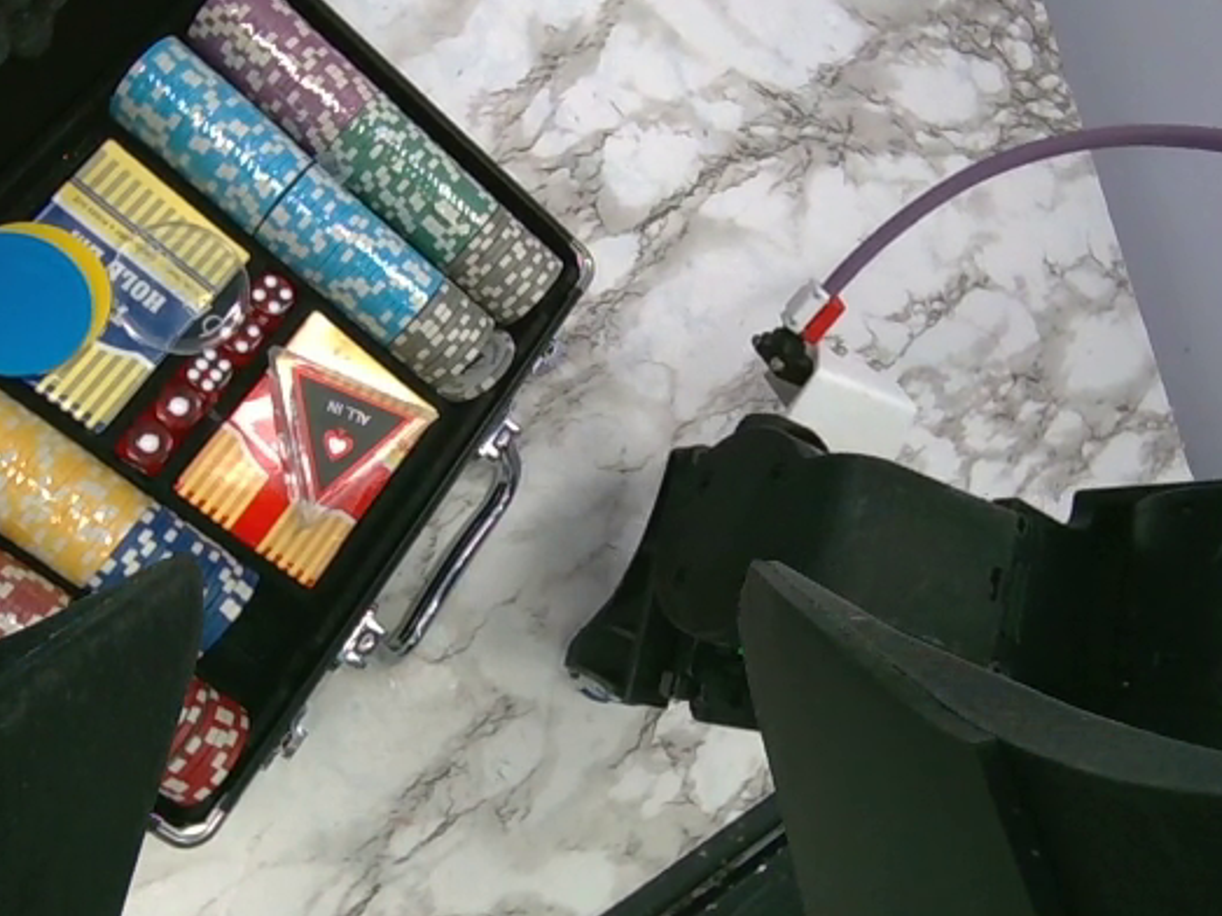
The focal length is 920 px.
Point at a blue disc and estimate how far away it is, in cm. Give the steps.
Position in the image: (12, 300)
Opposite edges: (11, 234), (11, 375)
Span in pixels = 375 − 234 = 141 px
Actual span ≈ 4.9 cm
Depth = focal length × actual span / span in pixels = 920 × 4.9 / 141 = 32.0 cm
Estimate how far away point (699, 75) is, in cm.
50.3
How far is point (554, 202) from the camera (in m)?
0.456
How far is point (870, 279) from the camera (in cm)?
54.7
